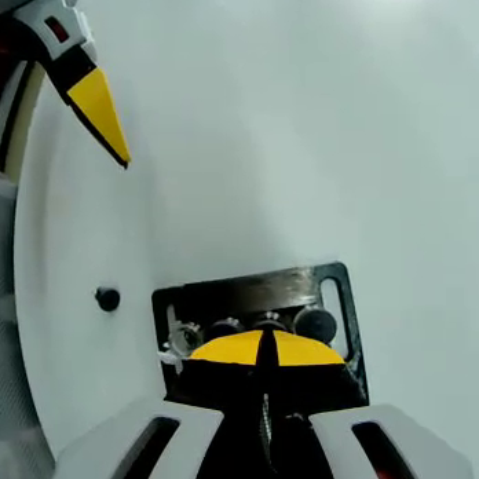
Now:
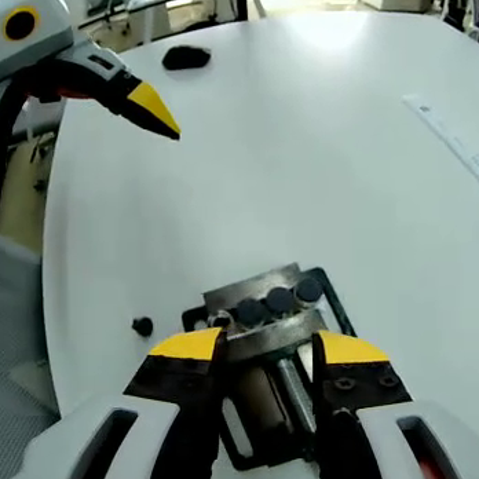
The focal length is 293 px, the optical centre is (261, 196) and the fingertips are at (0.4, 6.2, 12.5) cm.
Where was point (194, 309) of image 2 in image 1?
[167, 289]
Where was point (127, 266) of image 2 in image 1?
[102, 220]
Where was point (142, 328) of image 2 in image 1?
[107, 301]
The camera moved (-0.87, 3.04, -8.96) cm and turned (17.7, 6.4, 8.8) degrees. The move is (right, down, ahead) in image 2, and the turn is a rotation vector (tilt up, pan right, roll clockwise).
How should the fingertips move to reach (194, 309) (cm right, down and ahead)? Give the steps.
In image 1: (167, 289)
Lens distortion: large, but it mostly cancels out here
Without the rotation = (167, 289) rotated by (-17.7, -6.4, -8.8) degrees = (135, 432)
Shift in y = 432 - 309 = 123 px
Pixels from centre = 432 - 196 = 236 px
Depth = (focal length * move down - pixels from centre * move ahead) / shift = (293 * 3.04 - 236 * (-8.96)) / 123 = (890.72 - (-2114.56)) / 123 = 3005.28 / 123 = 24.4 cm
Right of the camera ~ -6.0 cm
Down from the camera ~ 10.1 cm
From the fingertips = (right, down, depth) - fingertips = (-6.0, 10.1, 24.4) - (0.4, 6.2, 12.5) = (-6.4, 3.9, 11.9) cm
Between the fingers? no
